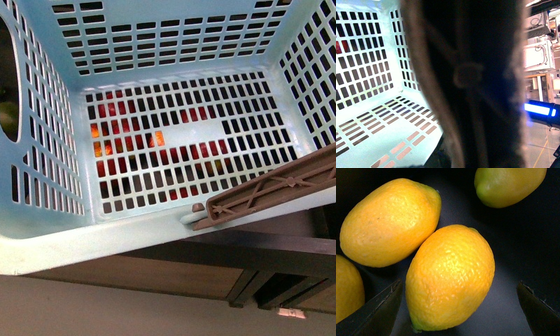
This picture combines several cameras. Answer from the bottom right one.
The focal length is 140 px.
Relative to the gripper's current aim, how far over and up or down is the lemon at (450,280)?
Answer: Left by 0.7 centimetres; up by 1.5 centimetres.
